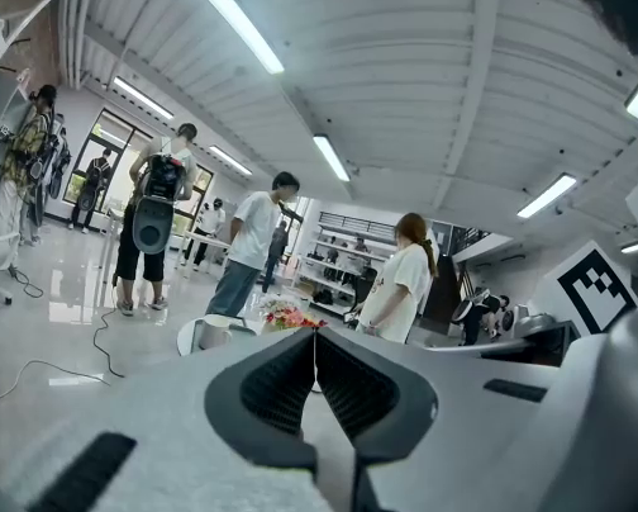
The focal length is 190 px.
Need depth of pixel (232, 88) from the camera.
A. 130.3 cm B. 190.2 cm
B. 190.2 cm

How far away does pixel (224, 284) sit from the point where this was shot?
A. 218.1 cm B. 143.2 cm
B. 143.2 cm

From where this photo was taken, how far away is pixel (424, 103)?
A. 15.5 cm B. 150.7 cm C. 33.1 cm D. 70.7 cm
B. 150.7 cm

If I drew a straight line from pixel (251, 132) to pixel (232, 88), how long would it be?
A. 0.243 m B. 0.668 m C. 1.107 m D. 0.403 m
C. 1.107 m

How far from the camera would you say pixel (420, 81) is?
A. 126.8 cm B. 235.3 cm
A. 126.8 cm

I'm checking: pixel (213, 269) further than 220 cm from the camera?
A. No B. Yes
B. Yes

